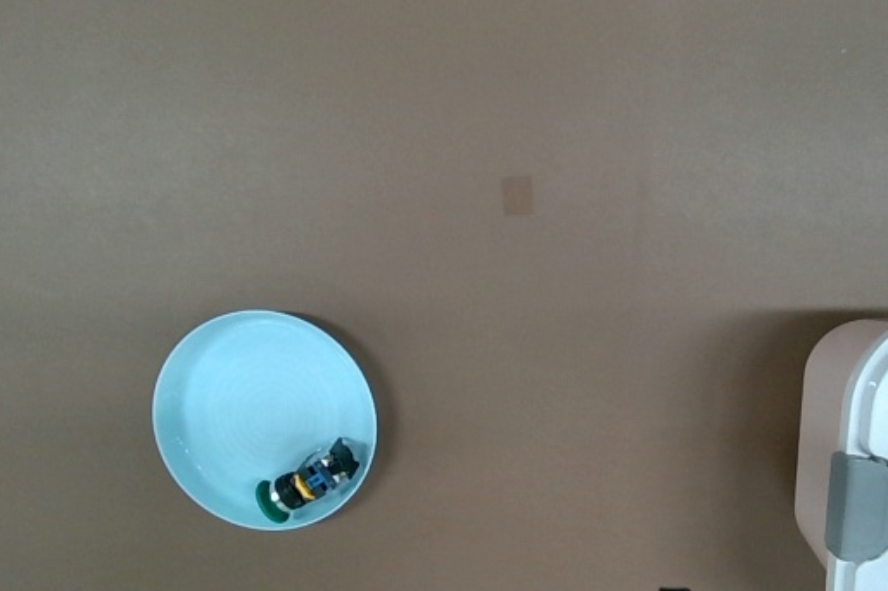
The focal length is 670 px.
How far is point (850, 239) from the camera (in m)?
0.52
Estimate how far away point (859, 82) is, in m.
0.50
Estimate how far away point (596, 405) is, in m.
0.55
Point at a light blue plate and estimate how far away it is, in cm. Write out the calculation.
Location: (256, 391)
Endpoints: (154, 420), (375, 420)
Apparent size = 375 - 154 = 221 px
Physical size ≈ 18.3 cm
Depth = focal length * physical size / apparent size = 670 * 18.3 / 221 = 55.5 cm
